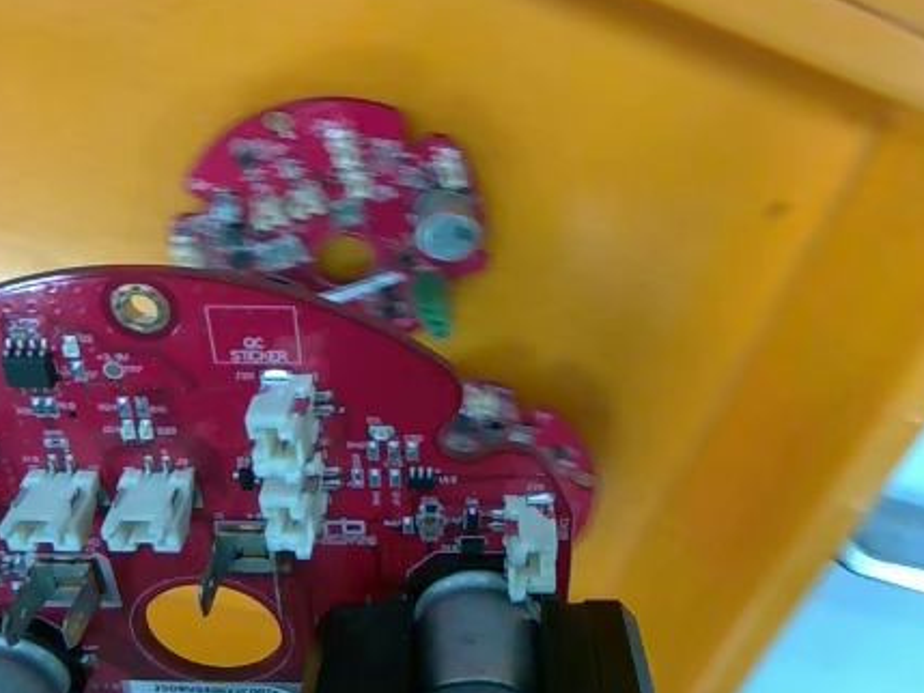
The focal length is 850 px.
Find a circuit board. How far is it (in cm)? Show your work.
Location: (281, 190)
Opposite edges: (198, 160), (484, 243)
Apparent size = sqrt((484 - 198)^2 + (243 - 160)^2) = 298 px
True size ≈ 8.4 cm
Distance = focal length * true size / apparent size = 850 * 8.4 / 298 = 24.0 cm
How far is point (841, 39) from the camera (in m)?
0.19
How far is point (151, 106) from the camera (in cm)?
24.4
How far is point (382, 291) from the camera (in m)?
0.27
